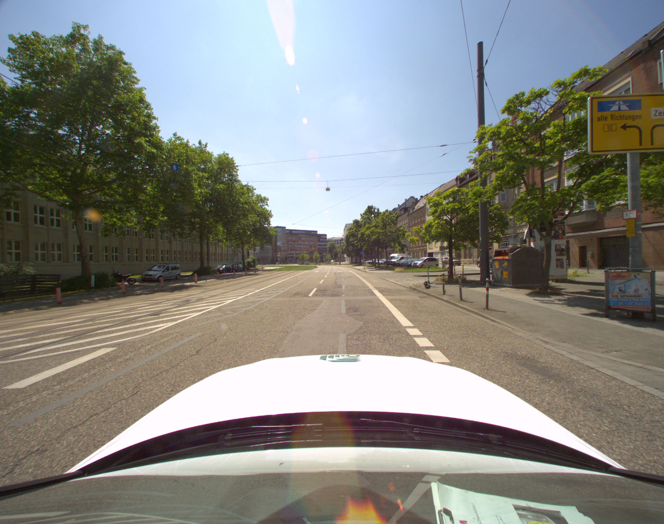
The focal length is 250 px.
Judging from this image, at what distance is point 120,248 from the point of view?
3272 centimetres

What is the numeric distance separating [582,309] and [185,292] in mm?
15950

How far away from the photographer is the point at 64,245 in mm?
25986

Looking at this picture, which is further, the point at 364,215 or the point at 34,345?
the point at 364,215

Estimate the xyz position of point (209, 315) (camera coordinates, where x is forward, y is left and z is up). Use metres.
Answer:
(7.10, 3.63, -1.55)

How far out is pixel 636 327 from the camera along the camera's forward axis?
16.3 ft

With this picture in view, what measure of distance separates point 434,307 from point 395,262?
39.0 meters

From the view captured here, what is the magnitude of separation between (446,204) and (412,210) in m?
62.9

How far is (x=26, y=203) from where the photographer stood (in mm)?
22795

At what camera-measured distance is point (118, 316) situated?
290 inches

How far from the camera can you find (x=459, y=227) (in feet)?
46.0

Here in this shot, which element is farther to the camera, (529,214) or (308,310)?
(529,214)

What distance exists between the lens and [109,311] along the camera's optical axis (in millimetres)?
8207

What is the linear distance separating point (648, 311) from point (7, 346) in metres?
13.2

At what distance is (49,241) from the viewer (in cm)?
2461

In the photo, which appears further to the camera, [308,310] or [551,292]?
[551,292]

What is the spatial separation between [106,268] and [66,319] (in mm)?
30817

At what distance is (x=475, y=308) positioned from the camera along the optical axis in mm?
7191

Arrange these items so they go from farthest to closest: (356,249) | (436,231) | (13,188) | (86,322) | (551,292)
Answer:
(356,249)
(13,188)
(436,231)
(551,292)
(86,322)

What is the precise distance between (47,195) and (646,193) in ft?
127

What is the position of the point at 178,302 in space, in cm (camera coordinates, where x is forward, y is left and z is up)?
(988, 628, -164)

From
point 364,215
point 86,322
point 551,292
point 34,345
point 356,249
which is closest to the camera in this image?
point 34,345

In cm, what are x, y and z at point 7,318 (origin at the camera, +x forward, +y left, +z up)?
(762, 1011, -175)
